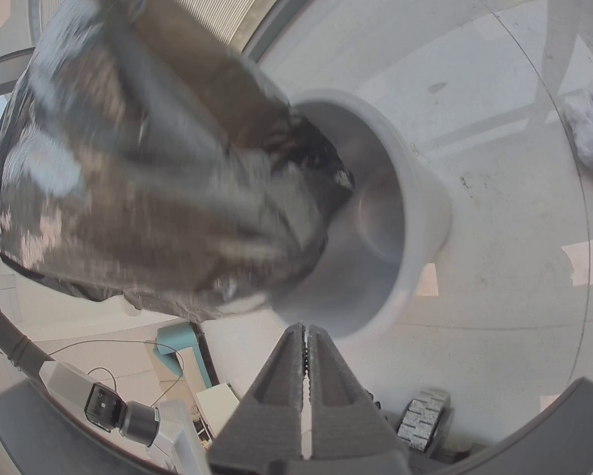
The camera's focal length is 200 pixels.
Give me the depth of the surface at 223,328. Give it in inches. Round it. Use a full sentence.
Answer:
Relative to the camera, the surface at 223,328 sits at a depth of 57 in.
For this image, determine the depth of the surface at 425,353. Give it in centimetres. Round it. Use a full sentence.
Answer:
The surface at 425,353 is at a depth of 30 cm.
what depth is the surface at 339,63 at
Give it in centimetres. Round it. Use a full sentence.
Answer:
Along the camera's viewing axis, the surface at 339,63 is 36 cm out.
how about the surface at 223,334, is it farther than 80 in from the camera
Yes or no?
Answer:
no
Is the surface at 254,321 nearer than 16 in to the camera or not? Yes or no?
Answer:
no
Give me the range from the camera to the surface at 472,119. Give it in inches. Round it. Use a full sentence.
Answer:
The camera sees the surface at 472,119 at a depth of 8 in.
